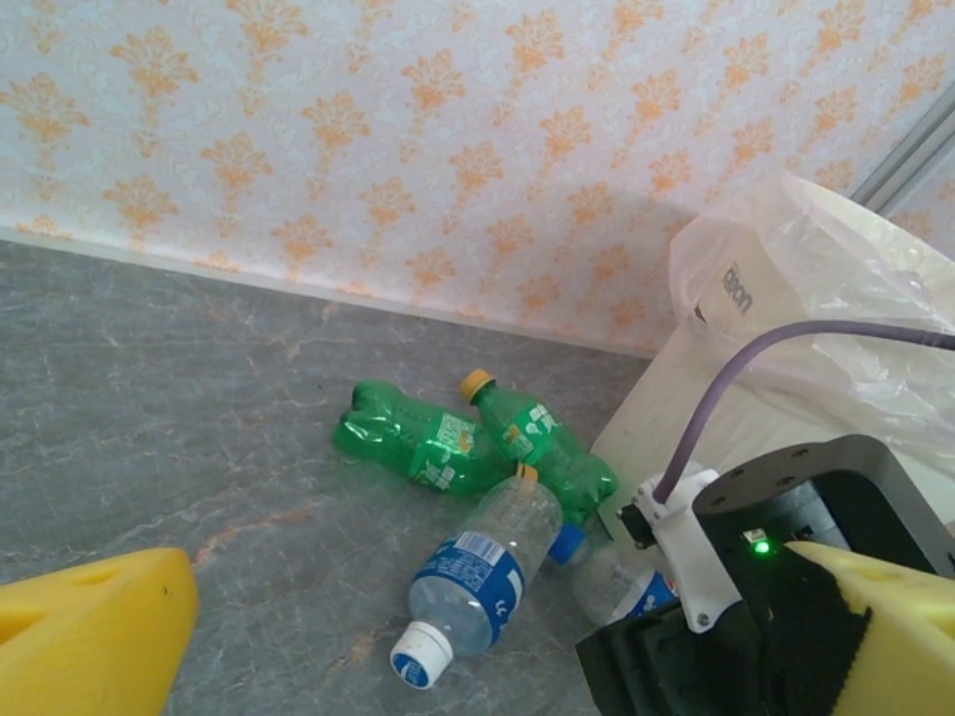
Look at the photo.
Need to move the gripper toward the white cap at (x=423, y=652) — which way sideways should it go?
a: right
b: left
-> b
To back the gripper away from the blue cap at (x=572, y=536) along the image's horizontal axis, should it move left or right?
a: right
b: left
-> b
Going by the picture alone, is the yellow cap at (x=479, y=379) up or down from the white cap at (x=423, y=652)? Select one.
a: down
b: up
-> b
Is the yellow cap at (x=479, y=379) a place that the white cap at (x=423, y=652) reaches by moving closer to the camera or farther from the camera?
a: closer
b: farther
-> b
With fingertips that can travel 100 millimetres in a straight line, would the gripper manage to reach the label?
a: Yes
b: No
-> b
